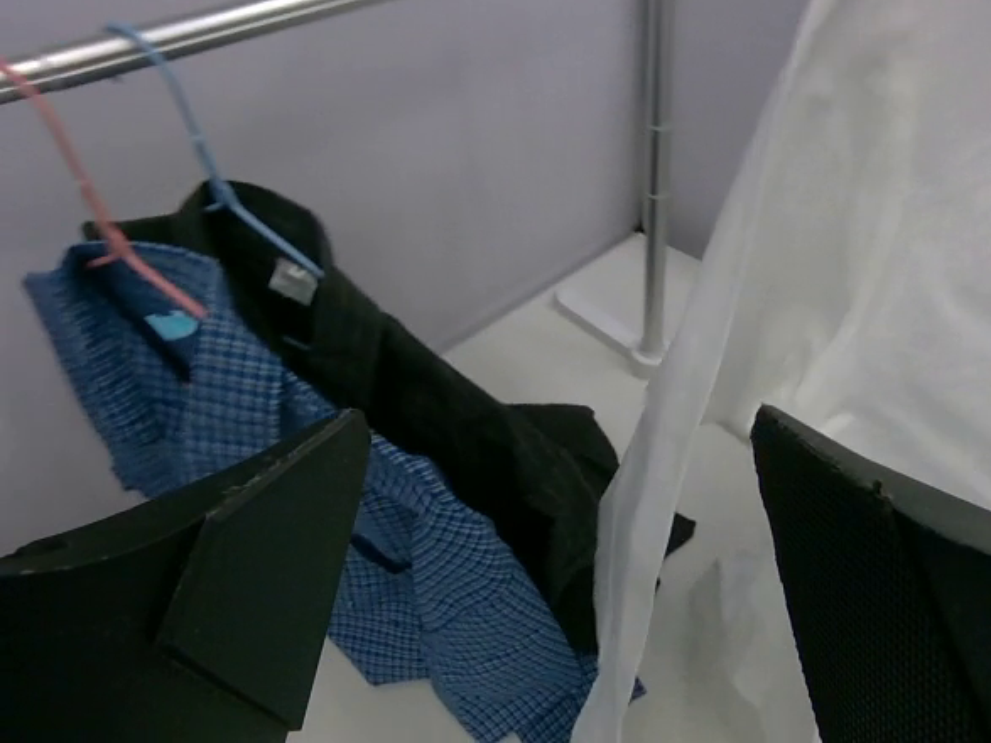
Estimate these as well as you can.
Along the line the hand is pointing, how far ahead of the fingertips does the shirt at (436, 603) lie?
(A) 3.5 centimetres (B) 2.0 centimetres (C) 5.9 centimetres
(C)

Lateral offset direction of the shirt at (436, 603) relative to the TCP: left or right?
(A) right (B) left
(B)

